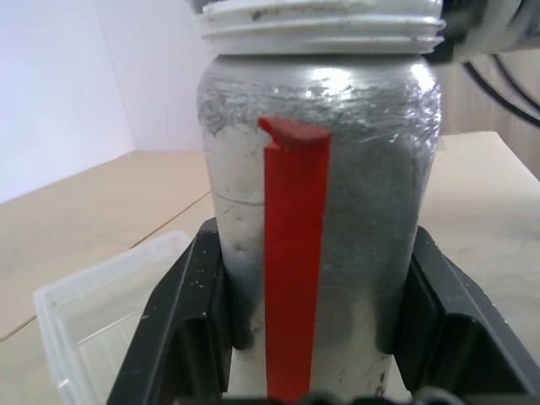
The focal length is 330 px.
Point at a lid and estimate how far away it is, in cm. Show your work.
Position in the image: (239, 27)
Edge pixels: (202, 27), (443, 27)
Apparent span = 443 - 202 = 241 px
Actual span ~ 4.3 cm
Depth = focal length * actual span / apparent span = 330 * 4.3 / 241 = 5.9 cm
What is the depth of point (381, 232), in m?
0.059
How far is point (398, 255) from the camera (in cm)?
6.3
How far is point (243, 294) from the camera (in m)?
0.068
